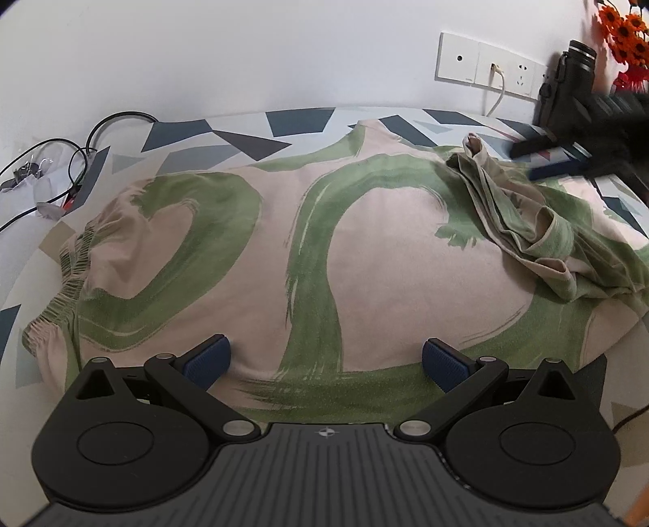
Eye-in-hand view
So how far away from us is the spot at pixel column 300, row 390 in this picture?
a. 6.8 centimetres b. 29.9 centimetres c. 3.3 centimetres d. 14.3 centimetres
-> d. 14.3 centimetres
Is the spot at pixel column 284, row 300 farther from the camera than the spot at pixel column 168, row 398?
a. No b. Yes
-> b. Yes
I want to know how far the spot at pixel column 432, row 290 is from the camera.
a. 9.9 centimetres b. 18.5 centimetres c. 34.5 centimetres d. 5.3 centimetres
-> b. 18.5 centimetres
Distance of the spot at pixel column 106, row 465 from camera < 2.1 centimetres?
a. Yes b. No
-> b. No
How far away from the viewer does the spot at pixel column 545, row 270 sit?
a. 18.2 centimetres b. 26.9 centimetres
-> a. 18.2 centimetres
